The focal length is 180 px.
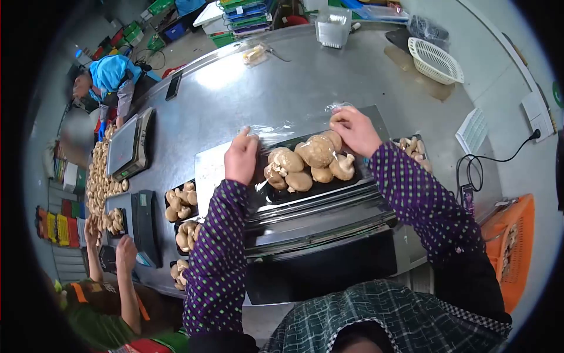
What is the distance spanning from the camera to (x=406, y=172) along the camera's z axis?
0.279m

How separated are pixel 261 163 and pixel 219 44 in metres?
2.355

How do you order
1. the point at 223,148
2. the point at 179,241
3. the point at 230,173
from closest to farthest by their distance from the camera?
1. the point at 230,173
2. the point at 223,148
3. the point at 179,241

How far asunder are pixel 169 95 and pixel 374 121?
96.9 centimetres

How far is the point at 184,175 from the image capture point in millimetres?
604

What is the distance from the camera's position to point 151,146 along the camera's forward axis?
656 millimetres

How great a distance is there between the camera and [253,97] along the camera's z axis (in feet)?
2.125

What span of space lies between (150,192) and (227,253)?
610mm

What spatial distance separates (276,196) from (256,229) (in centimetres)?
8.6

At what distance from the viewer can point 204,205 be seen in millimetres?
386

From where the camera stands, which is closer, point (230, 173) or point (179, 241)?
point (230, 173)

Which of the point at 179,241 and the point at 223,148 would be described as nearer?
the point at 223,148

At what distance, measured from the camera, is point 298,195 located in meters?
0.358

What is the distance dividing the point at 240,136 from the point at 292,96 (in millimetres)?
346

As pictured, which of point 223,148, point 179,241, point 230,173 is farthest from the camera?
point 179,241

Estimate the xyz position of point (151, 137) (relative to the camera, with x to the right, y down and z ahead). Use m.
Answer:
(-0.714, -0.167, 0.657)

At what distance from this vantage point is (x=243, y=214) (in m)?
0.329

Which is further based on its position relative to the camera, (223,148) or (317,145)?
(223,148)

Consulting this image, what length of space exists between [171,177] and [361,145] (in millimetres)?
707

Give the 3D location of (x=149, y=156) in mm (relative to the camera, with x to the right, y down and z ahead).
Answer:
(-701, -72, 642)

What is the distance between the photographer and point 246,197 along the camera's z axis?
321mm

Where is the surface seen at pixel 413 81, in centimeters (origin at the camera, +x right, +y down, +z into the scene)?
(51.4, -39.9, 60.4)

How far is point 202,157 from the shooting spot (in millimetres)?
424
